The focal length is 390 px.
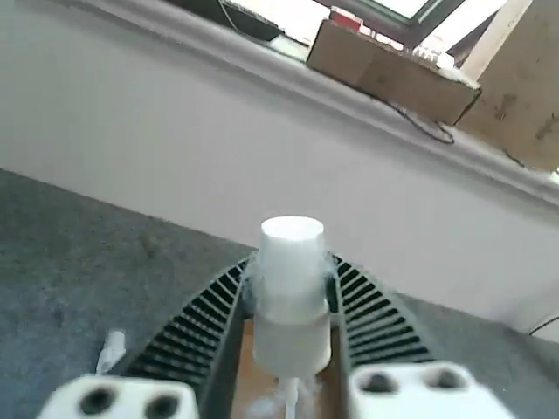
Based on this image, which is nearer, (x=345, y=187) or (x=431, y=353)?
(x=431, y=353)

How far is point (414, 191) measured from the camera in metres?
0.548

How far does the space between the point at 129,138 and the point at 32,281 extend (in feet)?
0.632

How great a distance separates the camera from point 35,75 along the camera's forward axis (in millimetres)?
437

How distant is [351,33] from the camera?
43.5 cm

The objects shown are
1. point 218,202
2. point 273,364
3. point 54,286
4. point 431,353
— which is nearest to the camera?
point 431,353

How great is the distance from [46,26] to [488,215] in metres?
0.608

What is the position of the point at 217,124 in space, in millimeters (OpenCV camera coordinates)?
(-75, -103, 479)

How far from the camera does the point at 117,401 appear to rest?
0.072 metres

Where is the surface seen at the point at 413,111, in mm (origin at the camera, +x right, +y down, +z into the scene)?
(164, -119, 481)

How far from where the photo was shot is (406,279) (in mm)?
627

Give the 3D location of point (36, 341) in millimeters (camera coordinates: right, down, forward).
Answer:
(-205, 112, 334)

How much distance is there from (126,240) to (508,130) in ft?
1.700

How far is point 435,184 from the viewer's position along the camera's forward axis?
0.545 meters

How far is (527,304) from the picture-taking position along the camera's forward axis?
678 millimetres

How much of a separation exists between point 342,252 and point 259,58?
30.1 centimetres

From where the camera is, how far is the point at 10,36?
415 millimetres

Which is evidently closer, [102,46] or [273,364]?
[273,364]

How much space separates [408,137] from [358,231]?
0.154 meters

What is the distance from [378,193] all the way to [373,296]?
1.503 ft

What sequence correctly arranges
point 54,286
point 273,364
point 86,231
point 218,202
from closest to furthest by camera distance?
point 273,364, point 54,286, point 86,231, point 218,202

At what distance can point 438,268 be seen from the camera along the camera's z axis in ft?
2.040

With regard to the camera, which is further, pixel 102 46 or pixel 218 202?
pixel 218 202
